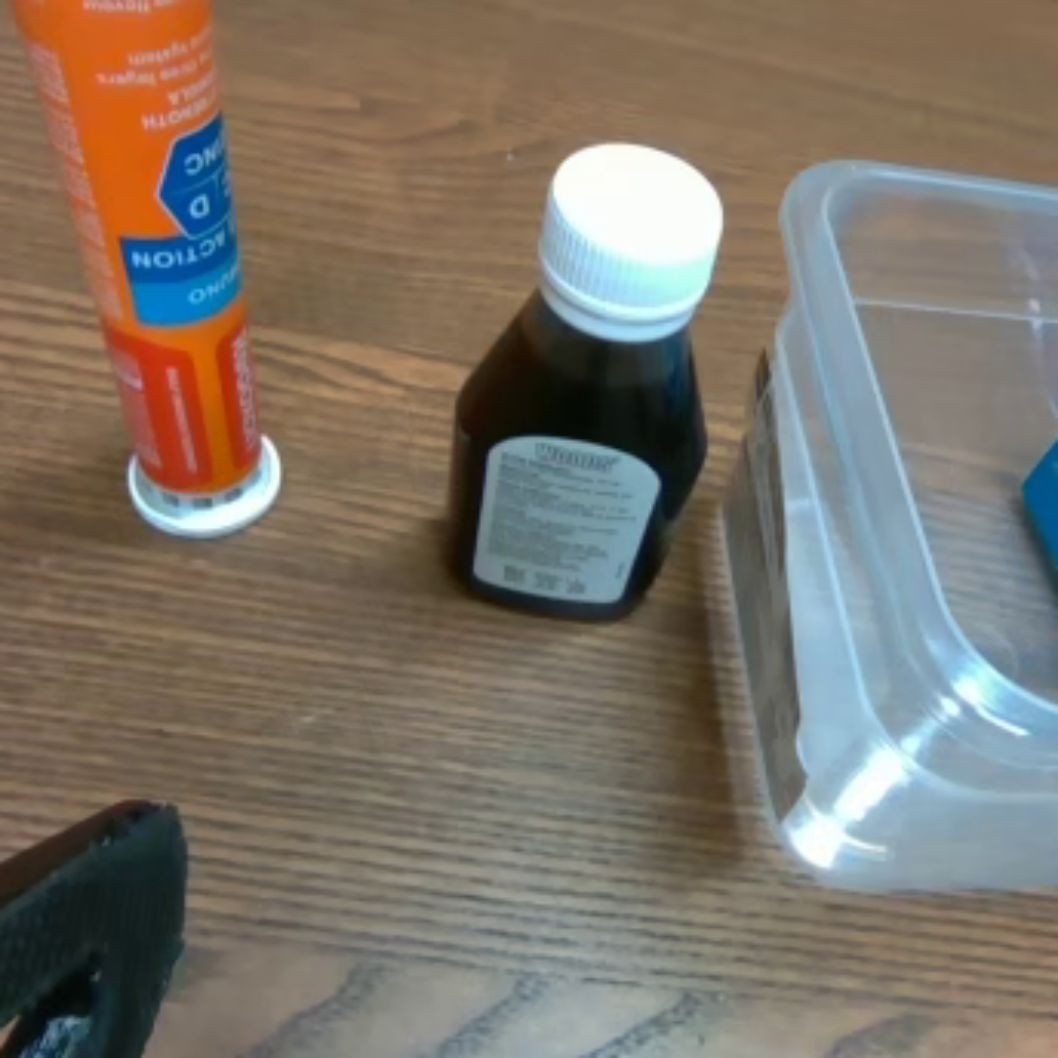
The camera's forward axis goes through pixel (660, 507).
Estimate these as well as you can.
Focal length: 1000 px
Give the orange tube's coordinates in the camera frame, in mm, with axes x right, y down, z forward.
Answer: (-84, -49, 166)
